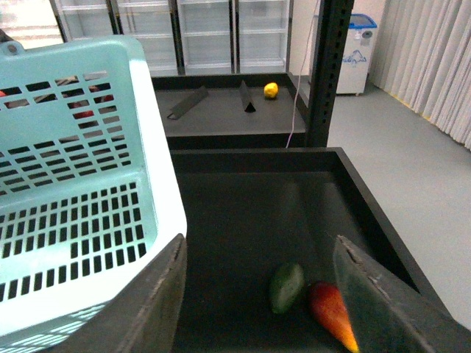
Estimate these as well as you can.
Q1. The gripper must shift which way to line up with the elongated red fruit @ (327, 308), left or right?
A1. right

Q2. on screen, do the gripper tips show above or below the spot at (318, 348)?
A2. above

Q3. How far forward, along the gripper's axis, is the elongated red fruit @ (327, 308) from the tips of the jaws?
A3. 22.1 centimetres

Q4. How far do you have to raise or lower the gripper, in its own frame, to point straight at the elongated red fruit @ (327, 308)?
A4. down: 33.6 centimetres

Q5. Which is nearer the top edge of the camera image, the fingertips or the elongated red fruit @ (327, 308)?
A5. the fingertips

